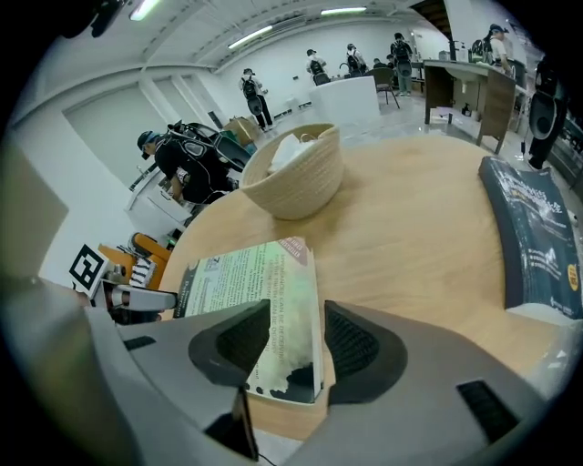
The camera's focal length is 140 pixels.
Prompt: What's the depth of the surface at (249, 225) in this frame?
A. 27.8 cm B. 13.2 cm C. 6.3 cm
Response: A. 27.8 cm

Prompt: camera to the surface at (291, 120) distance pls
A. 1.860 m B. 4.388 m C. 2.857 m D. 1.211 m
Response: C. 2.857 m

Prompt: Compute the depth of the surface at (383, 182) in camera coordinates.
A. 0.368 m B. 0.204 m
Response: B. 0.204 m

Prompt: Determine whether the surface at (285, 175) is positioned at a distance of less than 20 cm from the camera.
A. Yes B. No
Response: A. Yes

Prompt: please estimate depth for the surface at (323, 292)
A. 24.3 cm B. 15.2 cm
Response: B. 15.2 cm

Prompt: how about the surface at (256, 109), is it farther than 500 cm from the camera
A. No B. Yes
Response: A. No

